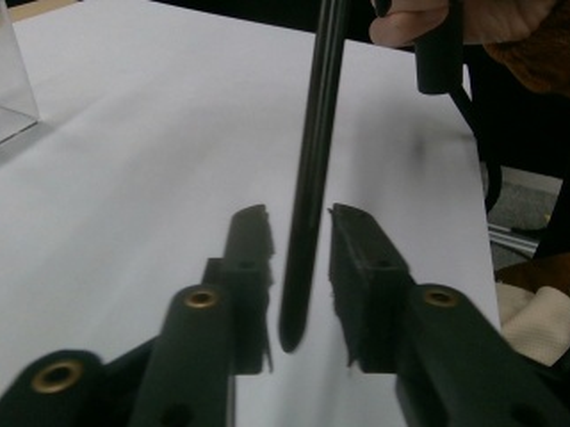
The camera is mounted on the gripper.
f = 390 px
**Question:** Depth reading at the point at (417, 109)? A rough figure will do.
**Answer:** 0.37 m.

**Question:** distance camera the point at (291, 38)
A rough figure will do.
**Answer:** 0.48 m.

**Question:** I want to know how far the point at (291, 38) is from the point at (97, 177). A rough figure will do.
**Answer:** 0.34 m.

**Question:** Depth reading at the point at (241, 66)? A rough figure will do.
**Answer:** 0.40 m.

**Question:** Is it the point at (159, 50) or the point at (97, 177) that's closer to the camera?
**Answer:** The point at (97, 177).

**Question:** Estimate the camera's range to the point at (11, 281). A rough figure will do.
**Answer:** 0.17 m.

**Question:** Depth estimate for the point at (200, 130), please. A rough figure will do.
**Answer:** 0.29 m.

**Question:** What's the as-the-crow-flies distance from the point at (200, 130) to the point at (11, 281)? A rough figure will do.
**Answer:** 0.17 m.

